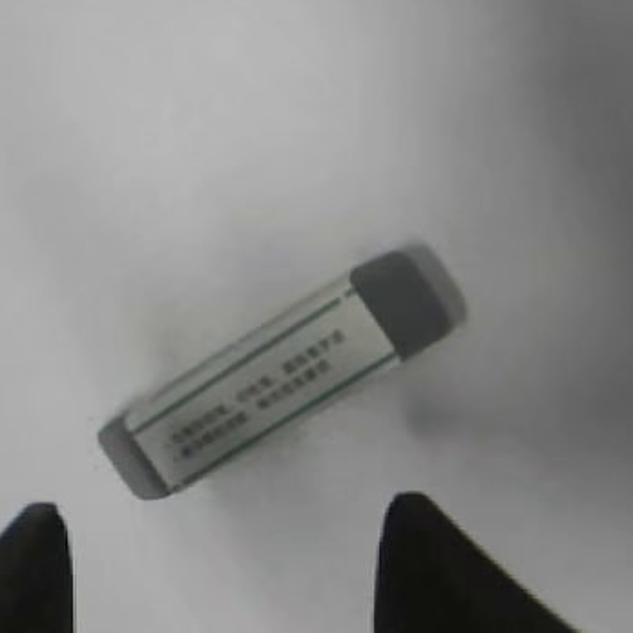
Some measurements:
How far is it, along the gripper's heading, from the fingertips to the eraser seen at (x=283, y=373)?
1.2 inches

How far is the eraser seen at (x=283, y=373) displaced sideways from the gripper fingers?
right: 0.4 inches

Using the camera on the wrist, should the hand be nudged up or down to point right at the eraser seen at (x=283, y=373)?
up

